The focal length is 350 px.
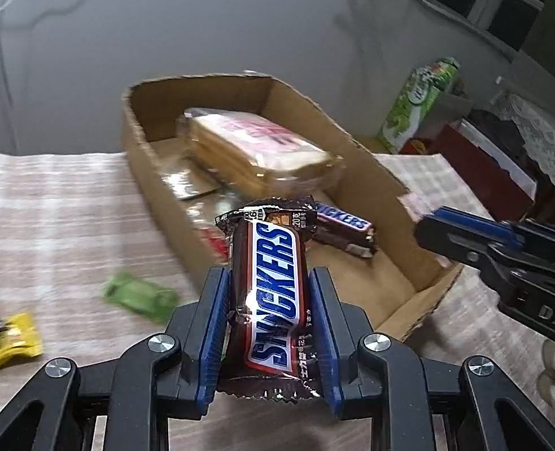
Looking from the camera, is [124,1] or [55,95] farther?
[55,95]

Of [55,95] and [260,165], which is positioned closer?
[260,165]

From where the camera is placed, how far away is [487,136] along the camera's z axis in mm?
846

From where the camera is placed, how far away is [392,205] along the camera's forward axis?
27.5 cm

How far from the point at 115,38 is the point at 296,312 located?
1.992 feet

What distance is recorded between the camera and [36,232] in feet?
0.644

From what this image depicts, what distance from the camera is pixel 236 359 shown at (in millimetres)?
94

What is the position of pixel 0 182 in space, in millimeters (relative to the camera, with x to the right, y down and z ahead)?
(-215, -27, 205)

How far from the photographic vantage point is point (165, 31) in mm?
528

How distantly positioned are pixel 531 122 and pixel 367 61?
0.704 m

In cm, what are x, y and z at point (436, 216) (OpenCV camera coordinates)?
(8.7, -0.3, 17.6)

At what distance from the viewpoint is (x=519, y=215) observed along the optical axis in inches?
27.31

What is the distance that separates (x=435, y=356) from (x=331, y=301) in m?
0.193

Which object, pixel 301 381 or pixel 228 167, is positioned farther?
pixel 228 167

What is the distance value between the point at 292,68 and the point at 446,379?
72.4 centimetres

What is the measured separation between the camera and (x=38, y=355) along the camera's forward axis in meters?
0.150

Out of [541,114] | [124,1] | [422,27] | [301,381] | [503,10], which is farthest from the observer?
[503,10]

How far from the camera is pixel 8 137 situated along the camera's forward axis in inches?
21.41

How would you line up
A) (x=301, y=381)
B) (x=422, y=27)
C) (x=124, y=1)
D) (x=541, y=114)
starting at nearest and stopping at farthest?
(x=301, y=381), (x=124, y=1), (x=422, y=27), (x=541, y=114)

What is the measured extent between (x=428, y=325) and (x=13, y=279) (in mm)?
303

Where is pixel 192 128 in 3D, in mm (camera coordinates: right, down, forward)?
(-67, -75, 259)

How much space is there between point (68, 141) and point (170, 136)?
47.6cm

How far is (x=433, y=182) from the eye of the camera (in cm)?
41.3
